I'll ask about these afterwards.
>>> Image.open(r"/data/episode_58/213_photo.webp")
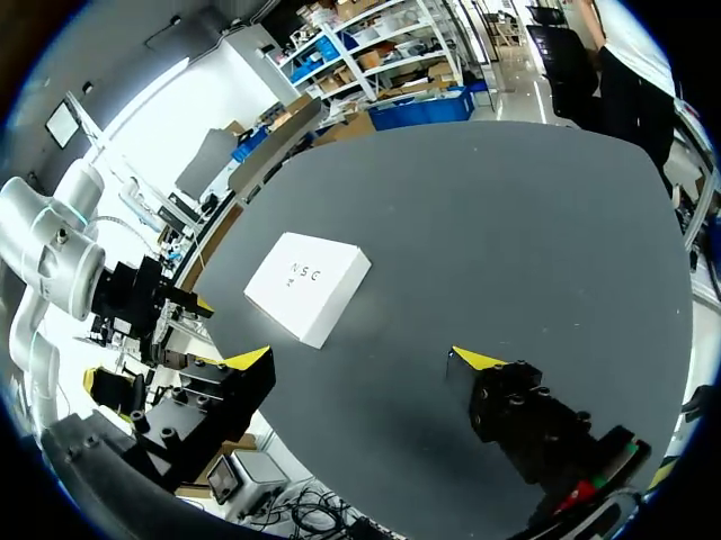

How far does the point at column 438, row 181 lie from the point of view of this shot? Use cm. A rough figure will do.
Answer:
37
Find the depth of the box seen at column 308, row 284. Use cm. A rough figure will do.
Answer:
32
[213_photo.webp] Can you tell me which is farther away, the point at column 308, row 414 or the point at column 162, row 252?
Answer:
point at column 162, row 252
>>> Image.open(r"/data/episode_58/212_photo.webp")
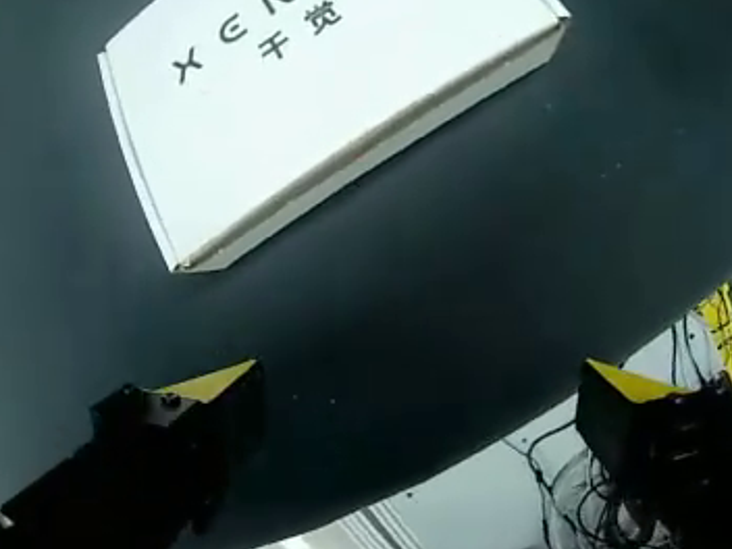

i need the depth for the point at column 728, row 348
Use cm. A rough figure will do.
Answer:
74
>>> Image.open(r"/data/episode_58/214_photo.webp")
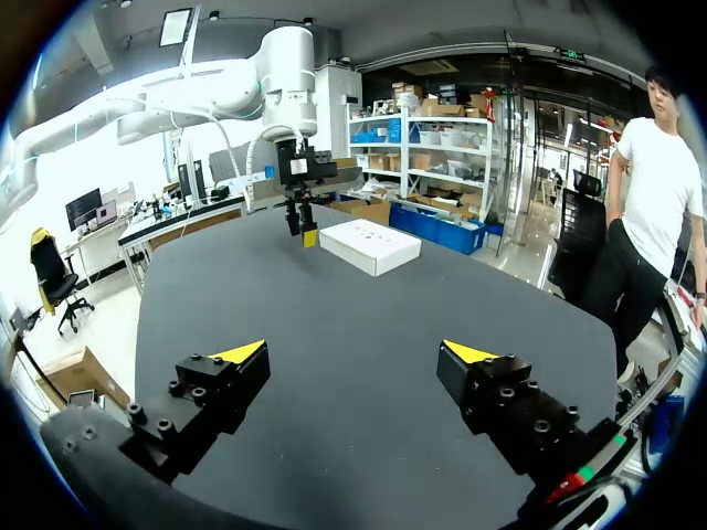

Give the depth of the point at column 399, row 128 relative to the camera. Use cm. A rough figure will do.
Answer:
273
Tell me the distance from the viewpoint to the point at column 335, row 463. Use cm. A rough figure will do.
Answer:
16
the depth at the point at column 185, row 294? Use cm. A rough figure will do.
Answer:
39
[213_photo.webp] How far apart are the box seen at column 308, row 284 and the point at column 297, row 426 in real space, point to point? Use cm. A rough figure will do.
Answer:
20
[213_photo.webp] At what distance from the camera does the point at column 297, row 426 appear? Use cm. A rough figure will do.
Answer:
25
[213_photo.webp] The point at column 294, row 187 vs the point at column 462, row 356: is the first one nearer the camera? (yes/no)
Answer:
no
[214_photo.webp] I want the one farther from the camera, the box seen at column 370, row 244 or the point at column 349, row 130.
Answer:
point at column 349, row 130
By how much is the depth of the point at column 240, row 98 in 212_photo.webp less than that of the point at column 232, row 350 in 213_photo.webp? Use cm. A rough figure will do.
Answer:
22
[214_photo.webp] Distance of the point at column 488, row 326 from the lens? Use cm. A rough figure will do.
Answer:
31
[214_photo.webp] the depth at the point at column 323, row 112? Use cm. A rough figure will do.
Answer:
324
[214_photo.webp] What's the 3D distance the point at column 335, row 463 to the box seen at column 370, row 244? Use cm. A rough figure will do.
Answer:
40
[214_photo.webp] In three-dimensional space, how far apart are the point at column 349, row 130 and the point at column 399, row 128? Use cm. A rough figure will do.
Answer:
111
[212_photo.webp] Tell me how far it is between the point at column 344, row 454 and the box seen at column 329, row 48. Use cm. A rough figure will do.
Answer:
19
